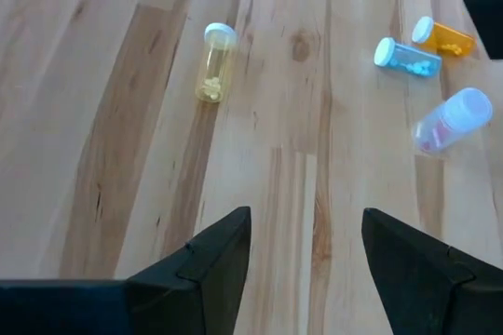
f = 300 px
relative position of the orange bottle at pixel (x=441, y=38) wrt fingertips in gripper coords
(in inches) right 6.2, then up 3.1, then forward 10.0
Tell me how to nudge the arm so it's aiming right at the blue bottle at pixel (x=406, y=58). (in inches) right 4.3, then up 2.3
What's the remaining forward stroke to the pale-yellow bottle at pixel (x=215, y=74), in inches? Number only. 6.9
